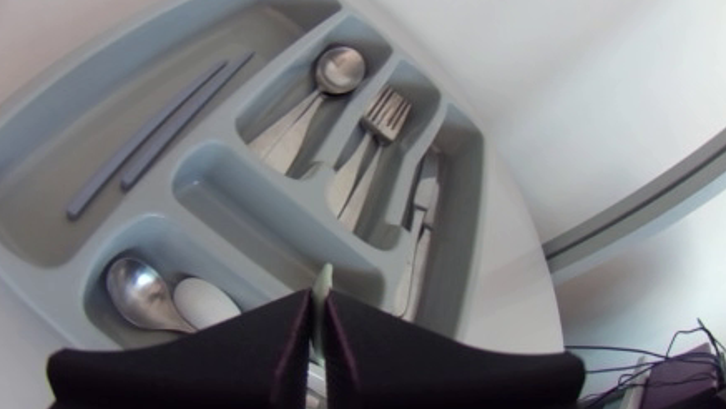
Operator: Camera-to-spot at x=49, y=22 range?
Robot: About 18 centimetres from the camera.
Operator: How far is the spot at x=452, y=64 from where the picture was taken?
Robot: 62 centimetres, roughly.
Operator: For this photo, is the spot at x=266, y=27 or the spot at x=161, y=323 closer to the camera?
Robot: The spot at x=161, y=323 is closer to the camera.
